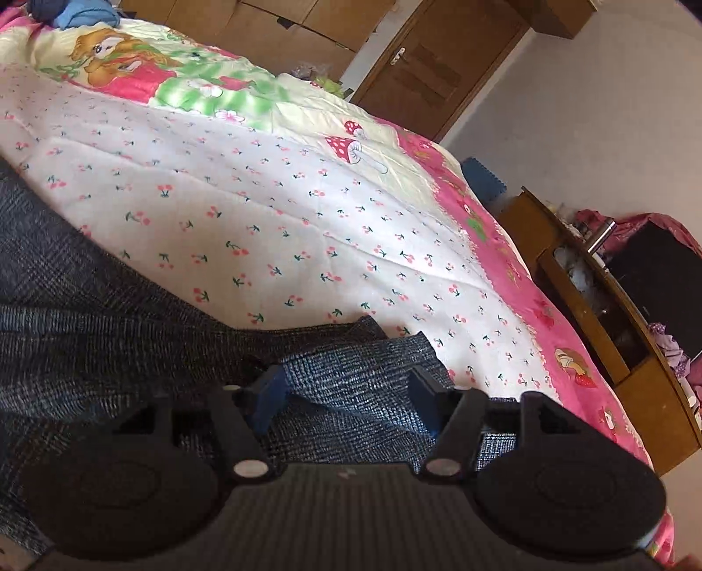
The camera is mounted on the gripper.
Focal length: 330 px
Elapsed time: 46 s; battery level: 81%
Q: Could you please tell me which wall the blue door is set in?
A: The door is brown, not blue.
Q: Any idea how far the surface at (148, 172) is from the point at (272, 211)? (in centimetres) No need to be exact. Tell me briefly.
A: roughly 12 cm
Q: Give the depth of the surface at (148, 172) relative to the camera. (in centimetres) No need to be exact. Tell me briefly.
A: Around 21 cm.
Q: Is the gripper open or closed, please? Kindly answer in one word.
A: Open
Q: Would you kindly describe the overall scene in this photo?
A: This is a bedroom seen from just above a bed, with a dark grey-blue garment lying on a white sheet printed with small cherries. A colourful cover with pink edging and cartoon pictures is also on the bed. A brown door, wooden furniture and a cluttered desk or dresser stand in the background.
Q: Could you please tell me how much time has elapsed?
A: The elapsed time is 46 seconds.
